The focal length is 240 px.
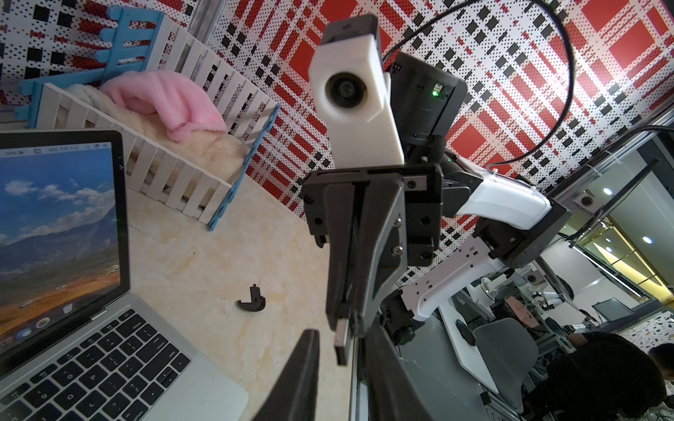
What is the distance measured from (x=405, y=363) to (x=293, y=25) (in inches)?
33.02

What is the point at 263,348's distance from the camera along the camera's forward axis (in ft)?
1.278

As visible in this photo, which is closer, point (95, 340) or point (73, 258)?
point (73, 258)

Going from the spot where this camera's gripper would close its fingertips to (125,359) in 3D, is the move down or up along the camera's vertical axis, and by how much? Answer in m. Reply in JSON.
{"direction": "down", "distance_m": 0.110}

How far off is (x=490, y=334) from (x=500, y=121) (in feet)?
4.033

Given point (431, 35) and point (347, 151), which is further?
point (431, 35)

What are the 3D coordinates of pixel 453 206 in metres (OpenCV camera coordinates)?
(0.123, -0.001, 0.258)

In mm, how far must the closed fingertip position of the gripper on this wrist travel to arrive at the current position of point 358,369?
469

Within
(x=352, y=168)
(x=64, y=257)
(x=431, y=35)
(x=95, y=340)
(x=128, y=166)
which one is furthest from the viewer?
(x=431, y=35)

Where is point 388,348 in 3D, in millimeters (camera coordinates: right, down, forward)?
(16, 44, 79)

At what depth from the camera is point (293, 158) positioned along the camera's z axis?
72.8 centimetres

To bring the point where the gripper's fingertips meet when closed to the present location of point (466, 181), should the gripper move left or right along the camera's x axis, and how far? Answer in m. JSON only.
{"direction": "right", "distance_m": 0.141}

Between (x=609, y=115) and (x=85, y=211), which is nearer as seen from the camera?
(x=85, y=211)

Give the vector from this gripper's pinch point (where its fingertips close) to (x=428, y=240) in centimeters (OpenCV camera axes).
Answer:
(6.1, -2.9, 7.0)

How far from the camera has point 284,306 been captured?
47.3 cm

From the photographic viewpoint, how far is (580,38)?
1.802ft

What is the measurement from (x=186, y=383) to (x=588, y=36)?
0.989m

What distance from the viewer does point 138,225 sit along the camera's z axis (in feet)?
1.261

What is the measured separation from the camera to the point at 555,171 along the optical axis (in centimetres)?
66.7

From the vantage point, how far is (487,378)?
0.788 m

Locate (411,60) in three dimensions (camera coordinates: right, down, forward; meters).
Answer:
(0.057, -0.111, 0.191)

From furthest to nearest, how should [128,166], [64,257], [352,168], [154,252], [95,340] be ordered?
[128,166] > [154,252] > [95,340] > [64,257] > [352,168]

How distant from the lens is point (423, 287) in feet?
1.579

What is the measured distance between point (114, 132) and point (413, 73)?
286 mm

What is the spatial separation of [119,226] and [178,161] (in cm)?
16.7

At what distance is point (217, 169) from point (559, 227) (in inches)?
24.09

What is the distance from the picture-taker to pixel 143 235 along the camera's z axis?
1.246ft
